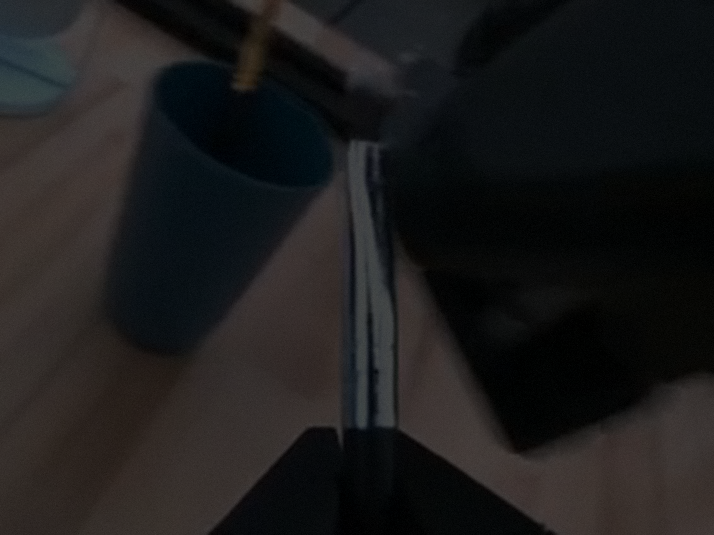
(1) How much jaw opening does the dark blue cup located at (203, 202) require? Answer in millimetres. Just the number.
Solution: 72
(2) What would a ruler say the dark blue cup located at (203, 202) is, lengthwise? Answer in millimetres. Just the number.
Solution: 125
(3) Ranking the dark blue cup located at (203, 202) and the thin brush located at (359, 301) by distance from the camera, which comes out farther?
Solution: dark blue cup
